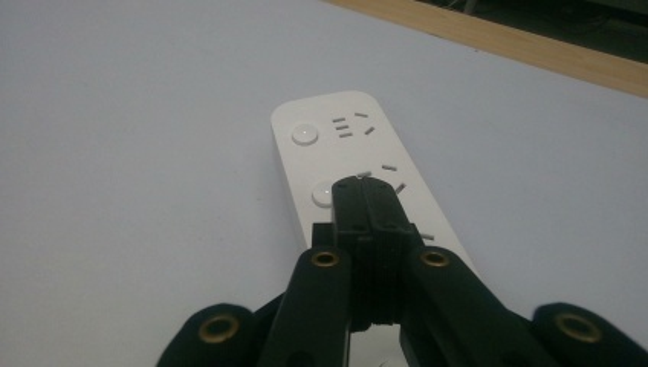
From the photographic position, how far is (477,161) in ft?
0.724

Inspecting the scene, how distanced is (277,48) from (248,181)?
0.145m

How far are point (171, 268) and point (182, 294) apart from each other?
0.63 inches

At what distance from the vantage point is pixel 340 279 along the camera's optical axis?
6.5 cm

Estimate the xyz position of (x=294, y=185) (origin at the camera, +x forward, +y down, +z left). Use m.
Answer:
(0.166, 0.001, 0.015)

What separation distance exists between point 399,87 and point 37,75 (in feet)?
0.942

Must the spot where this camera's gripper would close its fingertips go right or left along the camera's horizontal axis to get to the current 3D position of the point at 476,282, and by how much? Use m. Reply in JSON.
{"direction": "right", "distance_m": 0.020}

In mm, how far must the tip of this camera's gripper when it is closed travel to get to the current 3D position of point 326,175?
59

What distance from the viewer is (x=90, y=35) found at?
0.970 feet

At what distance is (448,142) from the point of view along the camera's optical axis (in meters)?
0.230

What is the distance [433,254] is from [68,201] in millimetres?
213

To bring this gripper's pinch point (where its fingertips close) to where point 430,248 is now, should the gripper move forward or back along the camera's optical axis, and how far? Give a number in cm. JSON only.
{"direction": "back", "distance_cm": 3.8}

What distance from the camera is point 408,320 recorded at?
72 mm

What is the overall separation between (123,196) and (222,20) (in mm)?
204

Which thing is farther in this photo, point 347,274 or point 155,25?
point 155,25

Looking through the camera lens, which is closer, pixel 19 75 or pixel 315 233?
pixel 315 233

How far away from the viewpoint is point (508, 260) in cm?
18.0

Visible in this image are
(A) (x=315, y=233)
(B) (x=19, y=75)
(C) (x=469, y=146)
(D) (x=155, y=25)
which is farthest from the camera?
(D) (x=155, y=25)

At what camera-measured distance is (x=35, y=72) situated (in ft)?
0.863

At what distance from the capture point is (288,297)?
61 millimetres

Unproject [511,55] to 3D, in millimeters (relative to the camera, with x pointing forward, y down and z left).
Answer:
(303, -117, -172)

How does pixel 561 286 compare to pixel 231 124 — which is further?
pixel 231 124

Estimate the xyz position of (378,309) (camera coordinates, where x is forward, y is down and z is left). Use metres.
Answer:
(0.078, 0.030, -0.013)

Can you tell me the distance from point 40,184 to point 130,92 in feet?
0.296

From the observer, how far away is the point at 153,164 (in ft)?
0.695

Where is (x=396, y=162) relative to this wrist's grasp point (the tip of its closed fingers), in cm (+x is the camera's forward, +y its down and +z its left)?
(6.3, -1.7, -3.0)

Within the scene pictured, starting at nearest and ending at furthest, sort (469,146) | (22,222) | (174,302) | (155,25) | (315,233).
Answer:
(315,233) < (174,302) < (22,222) < (469,146) < (155,25)
